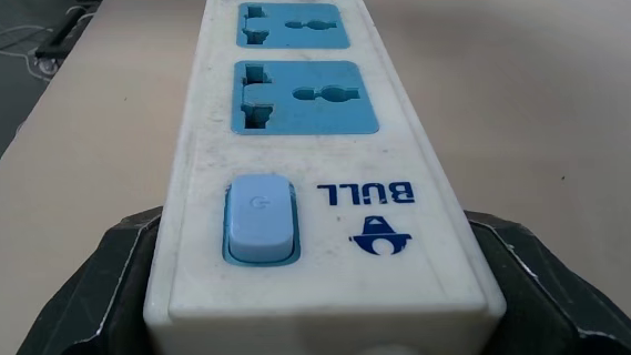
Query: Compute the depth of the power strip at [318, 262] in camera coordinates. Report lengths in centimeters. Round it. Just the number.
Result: 7
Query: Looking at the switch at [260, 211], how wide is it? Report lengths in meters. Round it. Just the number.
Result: 0.01
